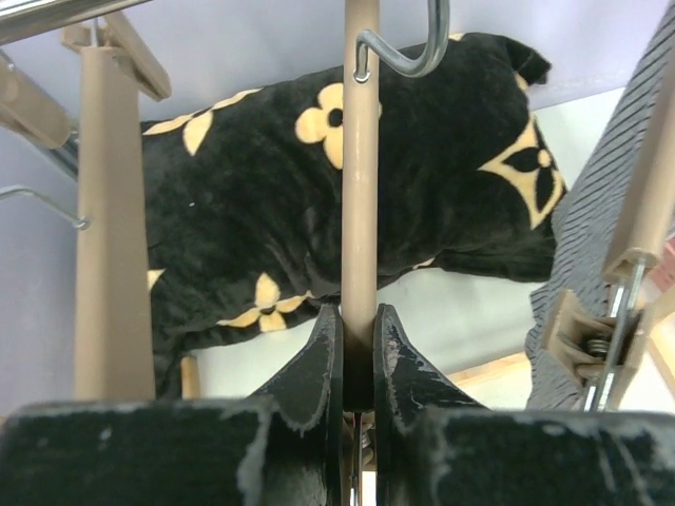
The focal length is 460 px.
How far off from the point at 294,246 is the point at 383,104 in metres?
0.195

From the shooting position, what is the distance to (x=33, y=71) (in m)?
0.556

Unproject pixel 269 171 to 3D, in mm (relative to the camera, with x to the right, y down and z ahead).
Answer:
(-76, -93, 524)

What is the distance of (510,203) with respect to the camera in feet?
1.691

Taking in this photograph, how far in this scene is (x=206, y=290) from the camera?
0.545 meters

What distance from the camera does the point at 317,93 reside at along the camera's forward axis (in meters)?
0.552

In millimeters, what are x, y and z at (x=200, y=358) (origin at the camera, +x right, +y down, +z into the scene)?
(-191, 149, 654)

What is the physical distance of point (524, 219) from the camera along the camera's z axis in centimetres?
52.4

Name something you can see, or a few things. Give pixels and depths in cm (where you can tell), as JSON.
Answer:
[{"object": "black flowered cushion", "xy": [263, 211], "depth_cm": 52.0}, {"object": "bare wooden hanger", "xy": [361, 190]}]

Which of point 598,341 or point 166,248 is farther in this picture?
point 166,248

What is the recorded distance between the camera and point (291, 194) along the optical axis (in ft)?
1.724

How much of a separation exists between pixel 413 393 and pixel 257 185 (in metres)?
0.468

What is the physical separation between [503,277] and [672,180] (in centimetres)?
49.5

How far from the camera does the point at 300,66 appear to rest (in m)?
0.633

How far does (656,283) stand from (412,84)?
1.356 feet

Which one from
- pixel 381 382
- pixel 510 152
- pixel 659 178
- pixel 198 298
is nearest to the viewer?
pixel 381 382

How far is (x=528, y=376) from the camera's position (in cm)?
56.0

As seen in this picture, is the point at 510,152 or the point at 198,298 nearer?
the point at 510,152
